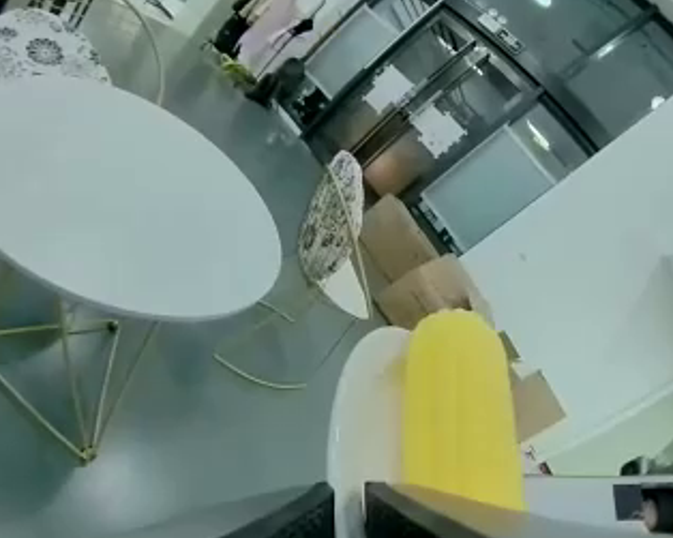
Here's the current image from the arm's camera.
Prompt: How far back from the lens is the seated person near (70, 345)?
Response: The camera can't see the seated person from here.

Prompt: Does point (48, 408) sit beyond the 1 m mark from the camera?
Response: No.

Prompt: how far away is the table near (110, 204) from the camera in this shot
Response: Roughly 0.348 m.

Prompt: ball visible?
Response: No.

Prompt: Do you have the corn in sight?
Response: Yes.

